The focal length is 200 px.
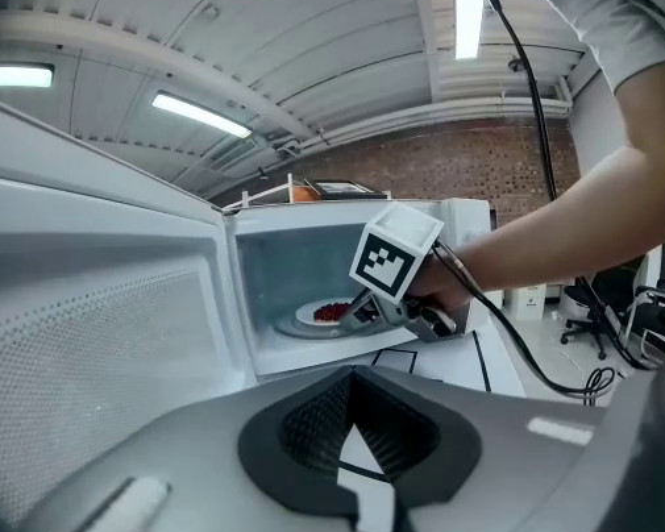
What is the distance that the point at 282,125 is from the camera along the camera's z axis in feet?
8.135

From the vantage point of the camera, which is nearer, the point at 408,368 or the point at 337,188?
the point at 408,368

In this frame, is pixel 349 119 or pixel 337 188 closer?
pixel 337 188

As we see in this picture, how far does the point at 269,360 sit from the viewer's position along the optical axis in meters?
0.280

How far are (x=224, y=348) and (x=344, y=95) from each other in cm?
295.2

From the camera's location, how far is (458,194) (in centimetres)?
222.3

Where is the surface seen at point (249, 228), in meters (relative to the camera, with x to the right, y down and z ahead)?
(-0.112, -0.051, 0.262)

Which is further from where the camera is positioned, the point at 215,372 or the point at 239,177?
the point at 239,177

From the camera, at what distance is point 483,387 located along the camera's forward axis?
18.6cm

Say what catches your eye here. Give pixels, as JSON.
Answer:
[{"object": "plate", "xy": [312, 320]}]

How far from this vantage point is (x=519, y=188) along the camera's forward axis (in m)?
1.807

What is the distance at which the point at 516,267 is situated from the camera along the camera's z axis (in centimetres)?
13.8

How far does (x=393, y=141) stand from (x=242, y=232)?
2970 mm

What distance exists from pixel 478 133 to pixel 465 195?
34.10 inches

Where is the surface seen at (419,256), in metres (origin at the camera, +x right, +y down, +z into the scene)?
(0.074, -0.009, 0.159)

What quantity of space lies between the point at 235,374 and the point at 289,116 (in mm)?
3161

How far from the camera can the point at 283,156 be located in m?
3.174

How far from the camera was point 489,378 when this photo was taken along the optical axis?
198 millimetres
